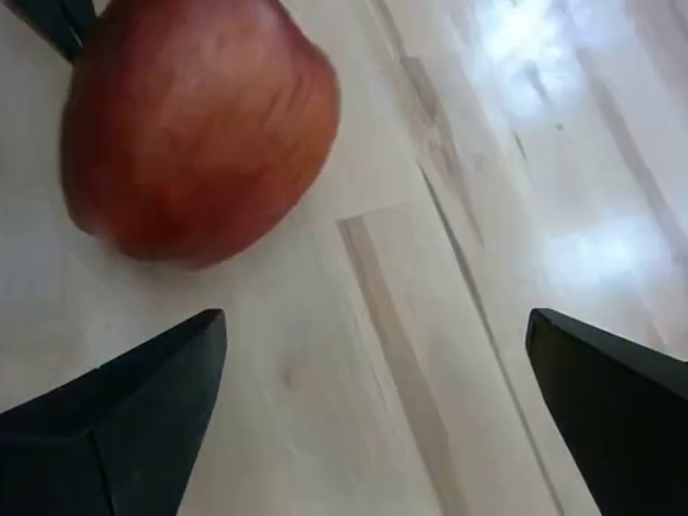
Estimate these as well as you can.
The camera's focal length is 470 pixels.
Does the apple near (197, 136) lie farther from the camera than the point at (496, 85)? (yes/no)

no

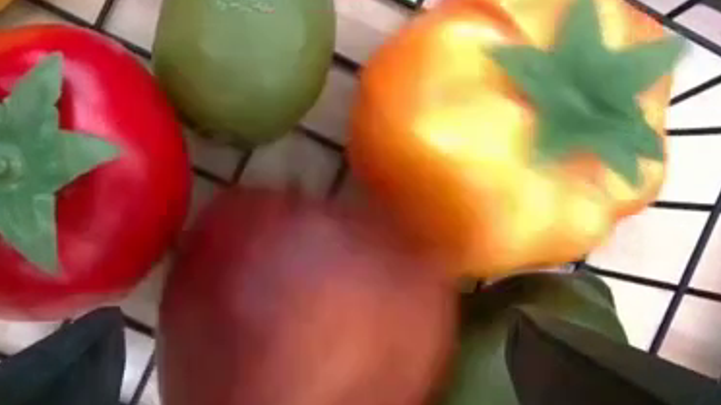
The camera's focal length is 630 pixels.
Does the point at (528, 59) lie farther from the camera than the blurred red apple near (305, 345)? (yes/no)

yes

